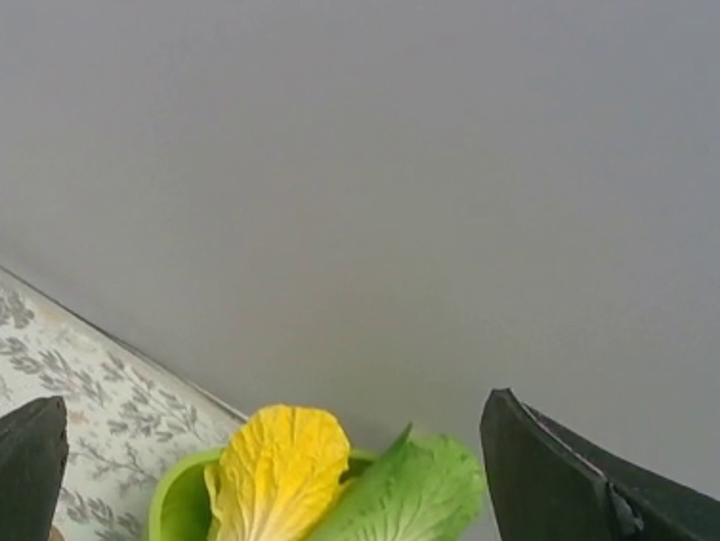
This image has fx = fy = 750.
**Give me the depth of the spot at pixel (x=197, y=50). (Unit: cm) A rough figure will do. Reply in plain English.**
The spot at pixel (x=197, y=50) has a depth from the camera of 49 cm.

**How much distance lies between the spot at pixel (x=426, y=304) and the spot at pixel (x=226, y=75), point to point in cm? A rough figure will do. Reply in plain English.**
The actual distance between the spot at pixel (x=426, y=304) and the spot at pixel (x=226, y=75) is close to 22 cm.

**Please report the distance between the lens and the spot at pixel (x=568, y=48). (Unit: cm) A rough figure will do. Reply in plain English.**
The picture puts the spot at pixel (x=568, y=48) at a depth of 45 cm.

